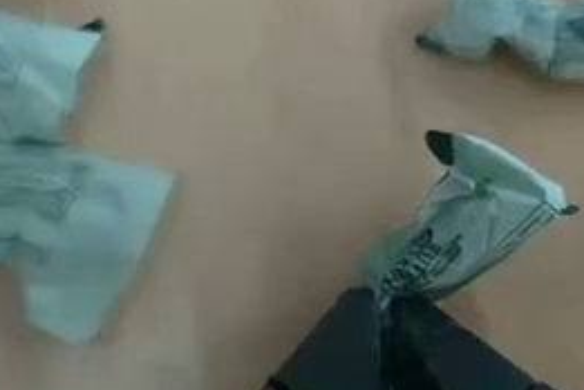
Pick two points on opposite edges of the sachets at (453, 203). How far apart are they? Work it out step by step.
Actual size ≈ 2.8 cm
Endpoints: (363, 262), (519, 161)
Apparent size = sqrt((519 - 363)^2 + (262 - 161)^2) = 186 px
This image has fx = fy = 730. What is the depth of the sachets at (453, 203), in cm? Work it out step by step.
Depth = focal length * actual size / apparent size = 730 * 2.8 / 186 = 11.0 cm
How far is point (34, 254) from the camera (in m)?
0.103
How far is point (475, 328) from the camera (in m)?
0.114
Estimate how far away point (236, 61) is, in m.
0.122
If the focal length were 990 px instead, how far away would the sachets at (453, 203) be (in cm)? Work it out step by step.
Depth = focal length * actual size / apparent size = 990 * 2.8 / 186 = 14.9 cm
